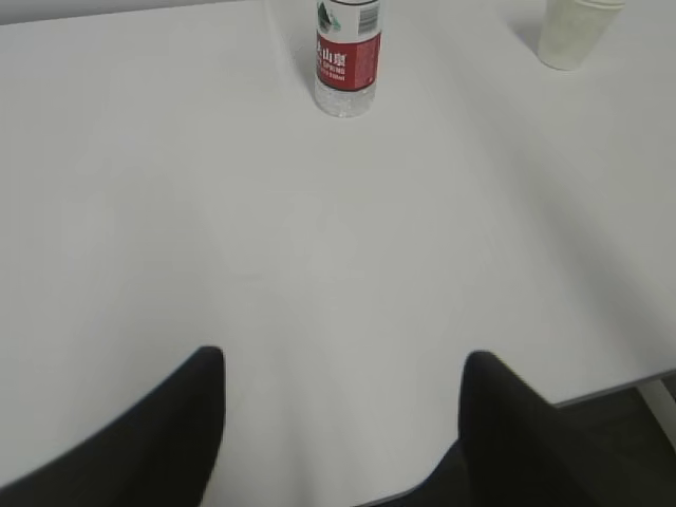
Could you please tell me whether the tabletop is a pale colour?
Yes, it is.
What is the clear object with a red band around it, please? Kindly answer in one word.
Bottle
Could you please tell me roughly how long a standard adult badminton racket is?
A standard badminton racket is about 67 centimetres long.
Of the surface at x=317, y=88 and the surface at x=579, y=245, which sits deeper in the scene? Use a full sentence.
Checking the surface at x=317, y=88 against the surface at x=579, y=245, the farther from the camera turns out to be the surface at x=317, y=88.
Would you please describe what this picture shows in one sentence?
A labelled water bottle and a pale cup stand near the far side of a white table, with two dark gripper fingers in the foreground.
